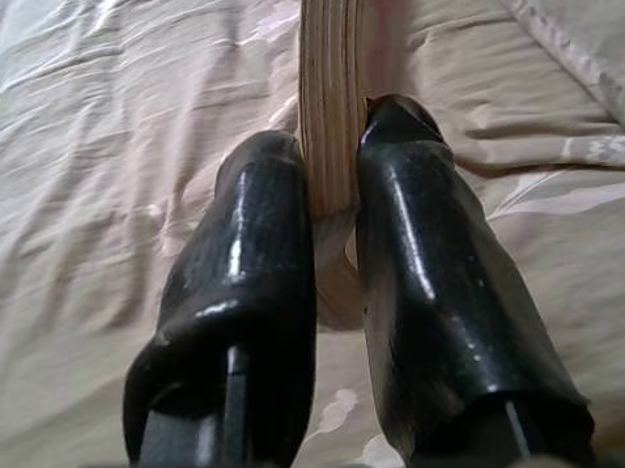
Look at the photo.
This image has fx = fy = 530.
Query: From the camera, how far is the spot at pixel (463, 13) (mm)? No need to be exact.
Result: As far as I can tell, the spot at pixel (463, 13) is 509 millimetres from the camera.
Query: Range to the spot at pixel (467, 192) (mm)? No need to be exact.
Result: From the lens, the spot at pixel (467, 192) is about 72 millimetres away.
Query: Would you say the spot at pixel (103, 454) or the spot at pixel (590, 422) is farther from the camera?
Result: Ranking the spot at pixel (103, 454) and the spot at pixel (590, 422) by depth, the farther comes out as the spot at pixel (103, 454).
Query: How far back is the spot at pixel (75, 358) relative to the spot at pixel (315, 150), as seen by the camera (mm)? No need to be exact.
Result: Measured from the camera, the spot at pixel (75, 358) sits behind the spot at pixel (315, 150) by 322 millimetres.
Query: Distance from the spot at pixel (463, 13) to the spot at pixel (103, 454) (mm)? No need to be exact.
Result: The real-world distance between the spot at pixel (103, 454) and the spot at pixel (463, 13) is approximately 494 millimetres.
Query: For the log: distance between the spot at pixel (515, 398) and the spot at pixel (75, 358) (mm)? No need to be exact.
Result: The direct distance between the spot at pixel (515, 398) and the spot at pixel (75, 358) works out to 398 millimetres.
Query: What's the camera depth reading for the spot at pixel (515, 398) (mm)? No need to be exact.
Result: The camera is separated from the spot at pixel (515, 398) by 71 millimetres.
